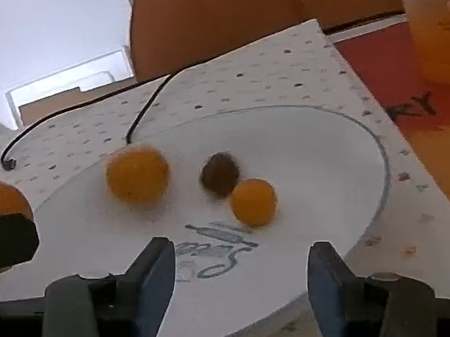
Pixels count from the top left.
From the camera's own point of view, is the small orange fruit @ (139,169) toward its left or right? Left.
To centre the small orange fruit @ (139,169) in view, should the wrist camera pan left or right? Left.
